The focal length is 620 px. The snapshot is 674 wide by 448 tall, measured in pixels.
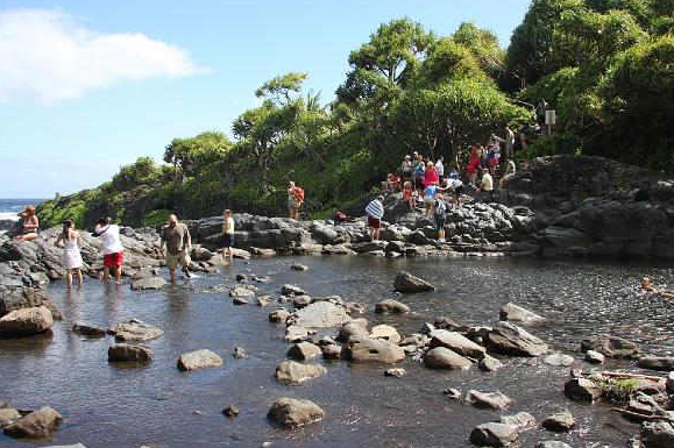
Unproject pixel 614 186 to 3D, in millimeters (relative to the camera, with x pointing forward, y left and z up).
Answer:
(34507, -15571, 2092)

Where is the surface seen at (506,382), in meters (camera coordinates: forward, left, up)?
(11.65, -3.18, -2.96)

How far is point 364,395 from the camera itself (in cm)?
1108

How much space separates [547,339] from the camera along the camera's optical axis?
1490 cm

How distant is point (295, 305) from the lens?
19.0 metres

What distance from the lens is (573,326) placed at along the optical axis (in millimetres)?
16214

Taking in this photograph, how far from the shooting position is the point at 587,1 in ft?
168

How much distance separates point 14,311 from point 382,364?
9.45m

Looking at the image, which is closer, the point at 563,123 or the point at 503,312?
the point at 503,312

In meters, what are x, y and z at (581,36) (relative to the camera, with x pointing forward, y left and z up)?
(43.79, -17.50, 13.42)

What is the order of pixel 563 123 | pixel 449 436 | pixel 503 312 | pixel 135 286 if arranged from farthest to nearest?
pixel 563 123, pixel 135 286, pixel 503 312, pixel 449 436

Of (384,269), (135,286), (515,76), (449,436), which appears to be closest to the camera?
(449,436)

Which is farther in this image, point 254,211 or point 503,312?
point 254,211

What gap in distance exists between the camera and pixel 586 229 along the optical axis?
105 ft

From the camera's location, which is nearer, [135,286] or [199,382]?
[199,382]

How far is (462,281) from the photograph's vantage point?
78.2 ft

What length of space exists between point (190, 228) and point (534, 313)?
2515 centimetres

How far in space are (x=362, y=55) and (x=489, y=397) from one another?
55200 millimetres

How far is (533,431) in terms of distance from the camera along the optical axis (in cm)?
937

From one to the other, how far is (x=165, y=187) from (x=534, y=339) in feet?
216

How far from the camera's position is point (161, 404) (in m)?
10.8

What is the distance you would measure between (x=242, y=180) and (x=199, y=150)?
9.72 metres

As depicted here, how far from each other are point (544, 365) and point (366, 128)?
155ft
